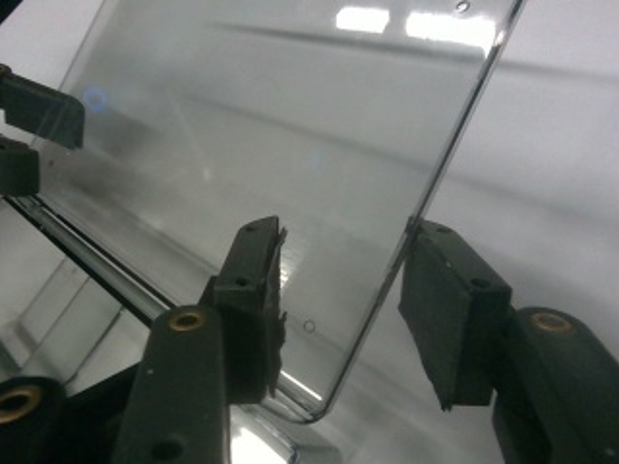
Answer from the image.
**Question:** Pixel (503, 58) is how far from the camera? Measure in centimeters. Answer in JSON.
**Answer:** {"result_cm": 17.1}

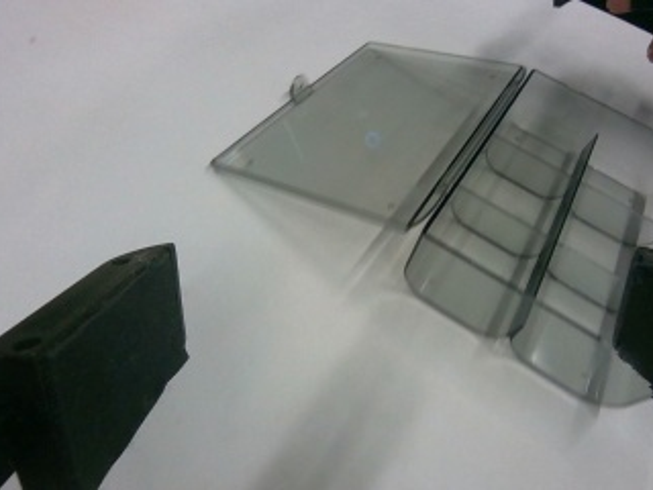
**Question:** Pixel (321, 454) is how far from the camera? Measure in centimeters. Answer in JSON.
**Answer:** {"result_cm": 17.9}

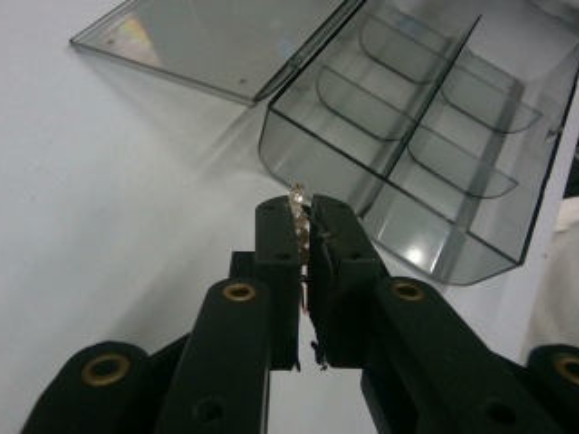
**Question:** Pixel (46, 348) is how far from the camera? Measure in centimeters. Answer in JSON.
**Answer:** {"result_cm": 14.7}

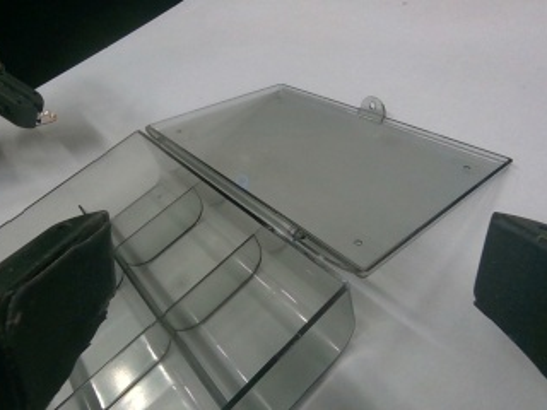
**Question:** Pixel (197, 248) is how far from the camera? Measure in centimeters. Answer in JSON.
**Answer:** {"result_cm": 21.8}

